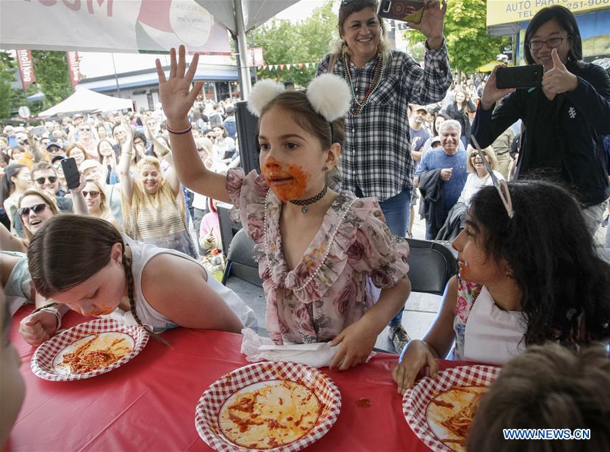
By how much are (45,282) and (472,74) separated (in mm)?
19874

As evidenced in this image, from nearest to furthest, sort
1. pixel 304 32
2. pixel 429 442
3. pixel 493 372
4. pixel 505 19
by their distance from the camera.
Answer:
pixel 429 442 < pixel 493 372 < pixel 505 19 < pixel 304 32

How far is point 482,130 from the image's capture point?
2.21 meters

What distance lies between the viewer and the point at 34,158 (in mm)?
6660

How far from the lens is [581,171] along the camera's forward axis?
202 centimetres

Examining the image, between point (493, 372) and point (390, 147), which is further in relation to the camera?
point (390, 147)

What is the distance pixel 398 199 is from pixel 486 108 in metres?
0.71

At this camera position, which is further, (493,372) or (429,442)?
(493,372)

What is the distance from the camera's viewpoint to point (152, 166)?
3832 mm

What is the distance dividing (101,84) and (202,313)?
3186 cm

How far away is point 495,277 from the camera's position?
1.22m

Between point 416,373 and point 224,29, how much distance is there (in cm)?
342

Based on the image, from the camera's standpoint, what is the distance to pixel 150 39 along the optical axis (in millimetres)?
3172

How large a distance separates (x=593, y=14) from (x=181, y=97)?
608 inches

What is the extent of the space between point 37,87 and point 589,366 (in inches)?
1201

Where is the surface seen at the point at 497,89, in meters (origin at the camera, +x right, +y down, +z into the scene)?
(0.95, -0.67, 2.09)

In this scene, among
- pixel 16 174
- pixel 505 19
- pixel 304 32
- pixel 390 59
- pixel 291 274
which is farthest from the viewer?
pixel 304 32

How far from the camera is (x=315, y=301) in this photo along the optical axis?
4.58ft

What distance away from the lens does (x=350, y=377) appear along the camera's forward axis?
1148 millimetres

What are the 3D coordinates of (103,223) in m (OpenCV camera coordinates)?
(-0.71, -0.01, 1.50)

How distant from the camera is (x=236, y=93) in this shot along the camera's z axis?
29.2 meters

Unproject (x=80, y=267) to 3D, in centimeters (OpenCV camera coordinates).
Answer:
(-71, 13, 134)
